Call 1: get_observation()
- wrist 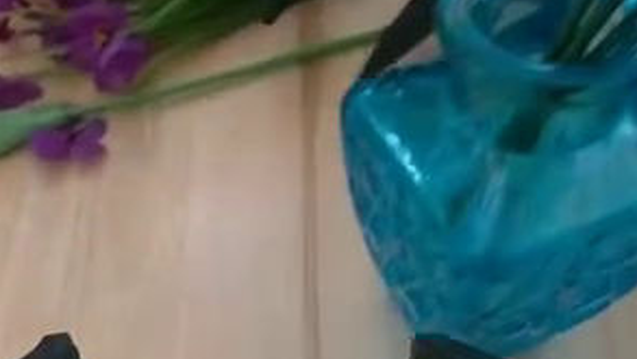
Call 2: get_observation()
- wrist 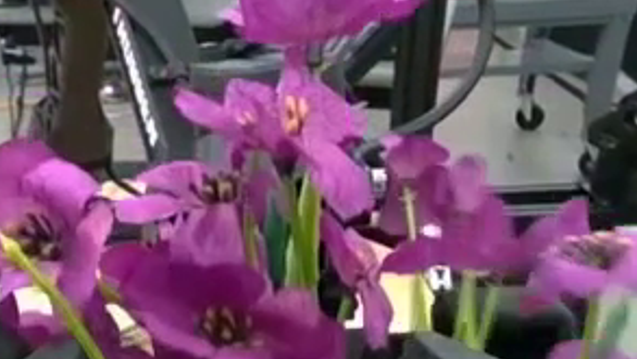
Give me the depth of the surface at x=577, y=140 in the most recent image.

3.299 metres

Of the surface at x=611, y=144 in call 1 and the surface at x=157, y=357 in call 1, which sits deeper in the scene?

the surface at x=157, y=357 in call 1

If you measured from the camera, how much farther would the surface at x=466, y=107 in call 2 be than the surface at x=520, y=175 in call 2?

0.673 metres

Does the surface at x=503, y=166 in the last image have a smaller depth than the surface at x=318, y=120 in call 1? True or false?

false

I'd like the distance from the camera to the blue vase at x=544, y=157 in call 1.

0.165 metres

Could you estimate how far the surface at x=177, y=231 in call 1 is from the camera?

0.276 metres

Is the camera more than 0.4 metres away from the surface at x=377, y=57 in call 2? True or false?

true

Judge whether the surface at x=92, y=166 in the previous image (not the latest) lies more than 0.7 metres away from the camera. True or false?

false

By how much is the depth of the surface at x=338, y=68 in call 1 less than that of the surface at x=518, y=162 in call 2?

2.776 metres

